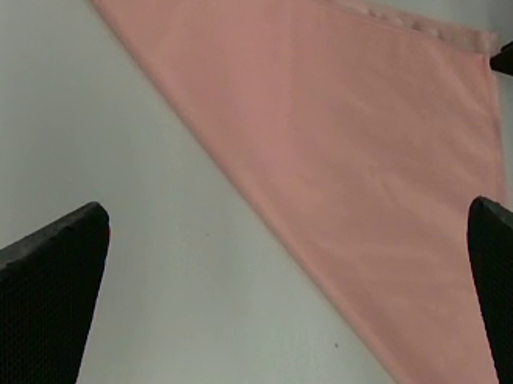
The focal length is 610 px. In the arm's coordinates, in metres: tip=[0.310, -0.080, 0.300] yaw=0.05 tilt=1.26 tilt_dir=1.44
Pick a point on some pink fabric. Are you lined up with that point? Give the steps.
Pink fabric: pixel (343, 110)
Where the gripper would land if lowered straight down: (67, 292)
Gap right in the picture ≈ 0.216 m
Gap up in the picture ≈ 0.162 m
Picture right, in the arm's axes = (cos(yaw), sin(yaw)) = (cos(0.05), sin(0.05)) = (0.999, 0.050)
Picture up, in the arm's axes = (-sin(yaw), cos(yaw)) = (-0.050, 0.999)
Move = gap right × picture right + gap up × picture up = 0.216 × (0.999, 0.050) + 0.162 × (-0.050, 0.999) = (0.208, 0.173) m
Target = tip + move = (0.310, -0.080) + (0.208, 0.173) = (0.518, 0.093) m
Length of the move = √(0.208² + 0.173²) = 0.271 m
Lined up (within 0.02 m)? 0.271 ≥ 0.02, so no
